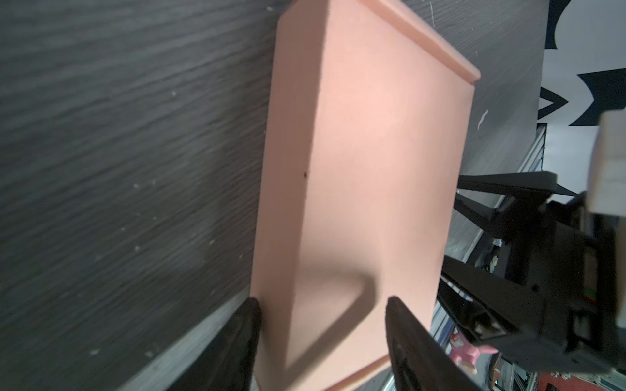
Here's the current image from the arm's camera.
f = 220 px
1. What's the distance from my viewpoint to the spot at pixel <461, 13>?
8 inches, roughly.
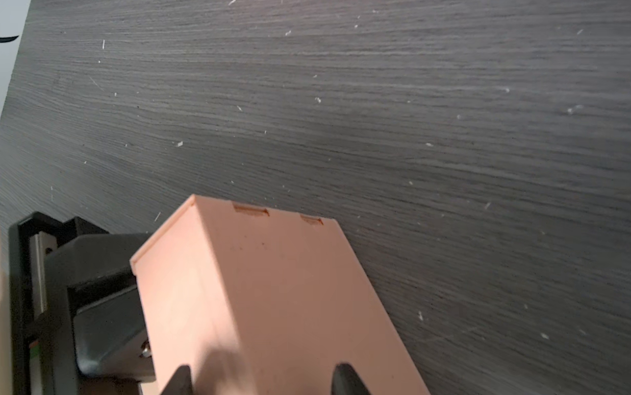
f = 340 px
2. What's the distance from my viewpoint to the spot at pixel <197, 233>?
4 inches, roughly.
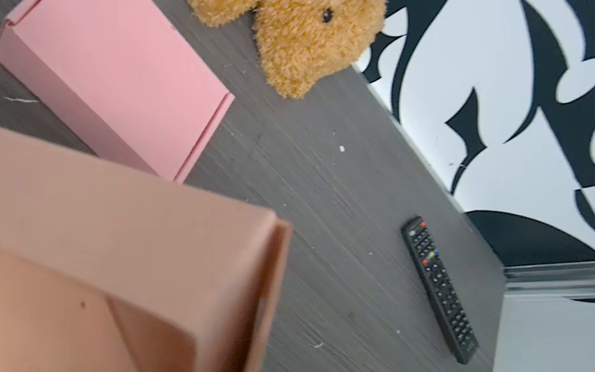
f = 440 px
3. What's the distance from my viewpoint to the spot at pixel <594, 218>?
28 inches, roughly.
